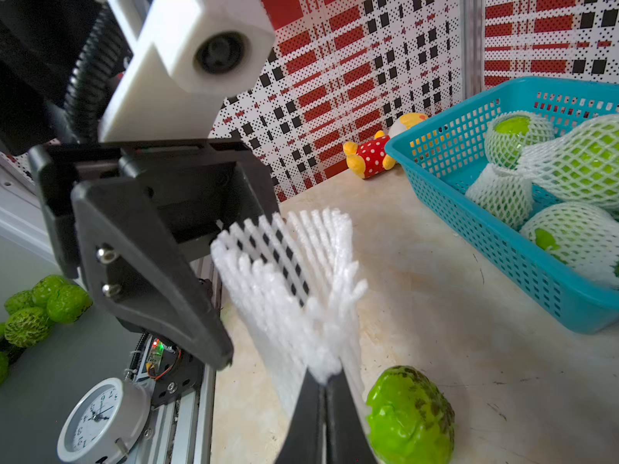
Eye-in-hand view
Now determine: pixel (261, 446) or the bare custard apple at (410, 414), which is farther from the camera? Pixel (261, 446).
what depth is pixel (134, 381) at Around 401 mm.
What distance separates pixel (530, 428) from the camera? Around 211 mm.
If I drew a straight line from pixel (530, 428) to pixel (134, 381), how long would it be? Around 488 mm.
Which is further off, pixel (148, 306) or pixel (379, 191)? Pixel (379, 191).
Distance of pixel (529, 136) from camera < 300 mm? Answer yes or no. No.
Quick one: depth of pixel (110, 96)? Around 116 mm.
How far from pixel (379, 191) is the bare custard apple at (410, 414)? Around 393 mm.
